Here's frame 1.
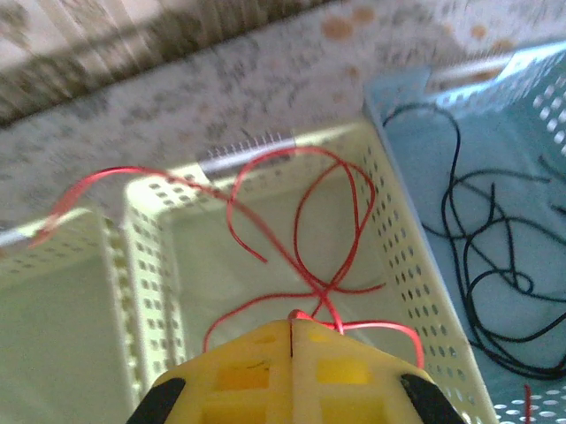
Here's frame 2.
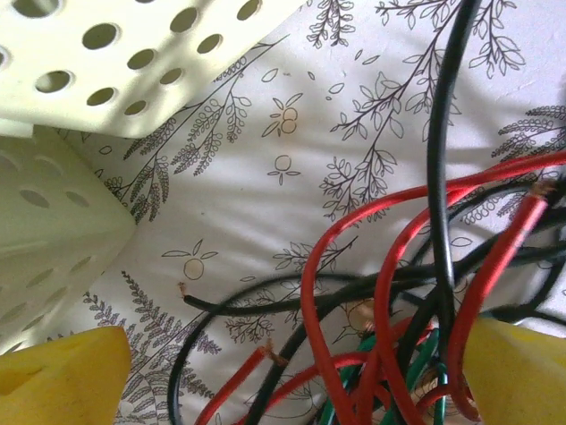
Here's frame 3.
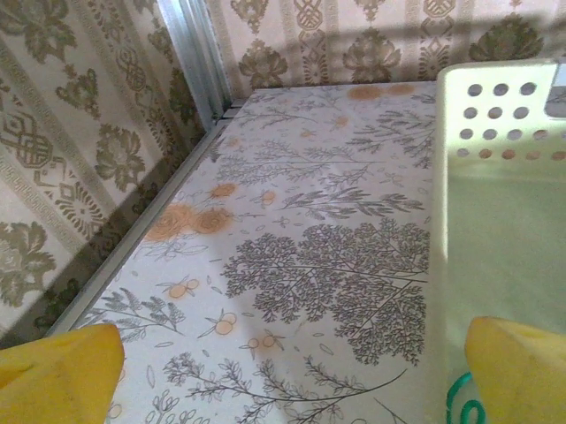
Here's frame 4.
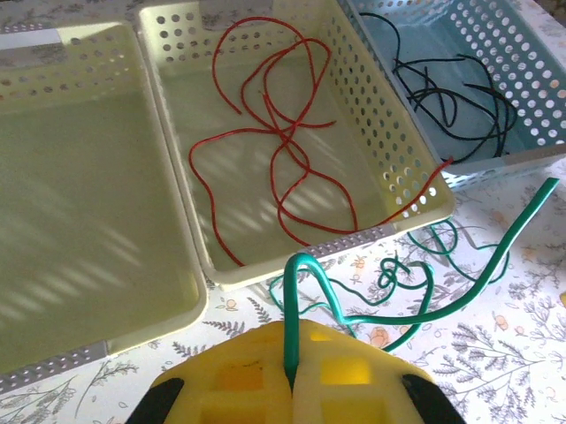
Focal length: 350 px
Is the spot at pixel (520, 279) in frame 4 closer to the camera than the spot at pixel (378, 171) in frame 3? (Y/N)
N

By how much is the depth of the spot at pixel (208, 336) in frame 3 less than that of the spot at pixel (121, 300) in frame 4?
3.3 inches

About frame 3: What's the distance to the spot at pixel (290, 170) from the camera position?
approximately 12.4 inches

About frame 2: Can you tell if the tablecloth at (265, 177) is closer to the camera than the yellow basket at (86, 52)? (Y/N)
N

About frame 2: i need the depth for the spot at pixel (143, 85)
approximately 3.8 inches

